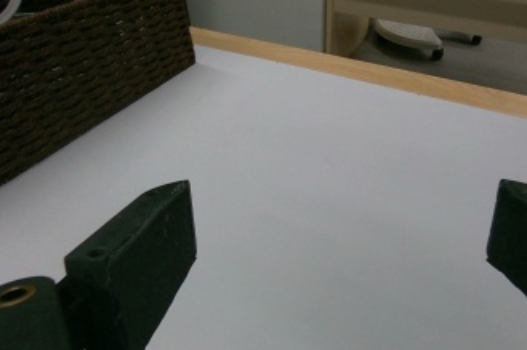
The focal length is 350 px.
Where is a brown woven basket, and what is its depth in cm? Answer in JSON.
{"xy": [71, 61], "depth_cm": 33.5}
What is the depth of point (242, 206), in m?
0.297
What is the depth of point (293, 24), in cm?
154.4
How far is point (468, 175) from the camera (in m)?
0.325
